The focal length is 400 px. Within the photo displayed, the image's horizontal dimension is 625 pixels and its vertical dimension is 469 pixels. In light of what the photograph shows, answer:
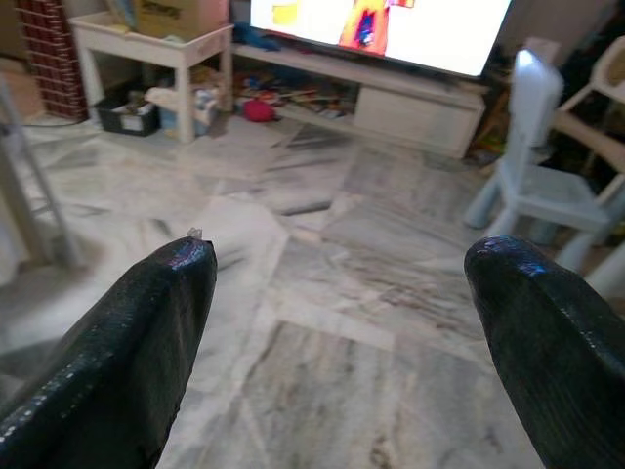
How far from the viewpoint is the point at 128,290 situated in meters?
0.07

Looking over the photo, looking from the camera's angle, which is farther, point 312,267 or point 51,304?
point 312,267

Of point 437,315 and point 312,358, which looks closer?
point 312,358

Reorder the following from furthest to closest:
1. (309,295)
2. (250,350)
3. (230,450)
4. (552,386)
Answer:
(309,295) → (250,350) → (230,450) → (552,386)

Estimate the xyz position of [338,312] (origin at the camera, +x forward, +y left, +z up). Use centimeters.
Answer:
(109.1, -6.5, -22.7)

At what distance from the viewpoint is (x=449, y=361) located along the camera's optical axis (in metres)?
1.02

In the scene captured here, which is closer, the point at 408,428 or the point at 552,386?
the point at 552,386

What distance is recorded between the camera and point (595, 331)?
62mm

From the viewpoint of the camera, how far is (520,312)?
78 millimetres

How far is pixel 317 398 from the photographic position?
89.5 centimetres

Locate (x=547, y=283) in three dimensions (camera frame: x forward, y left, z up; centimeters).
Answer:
(7.2, -4.3, -1.0)

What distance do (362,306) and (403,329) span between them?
0.13m

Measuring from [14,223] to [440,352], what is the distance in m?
1.03

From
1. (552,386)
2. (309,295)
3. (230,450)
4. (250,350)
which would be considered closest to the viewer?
(552,386)

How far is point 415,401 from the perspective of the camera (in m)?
0.92

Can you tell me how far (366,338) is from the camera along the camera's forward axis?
103.6 cm

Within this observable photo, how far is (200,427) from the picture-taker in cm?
81.4

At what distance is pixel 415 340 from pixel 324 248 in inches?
16.00

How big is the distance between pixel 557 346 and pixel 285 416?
34.75 inches

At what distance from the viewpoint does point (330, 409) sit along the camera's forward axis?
0.88 meters

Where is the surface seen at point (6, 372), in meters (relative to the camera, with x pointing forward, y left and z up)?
(0.834, 0.657, -0.304)

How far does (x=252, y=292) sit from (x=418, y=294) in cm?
49.2

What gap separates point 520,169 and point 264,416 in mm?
978
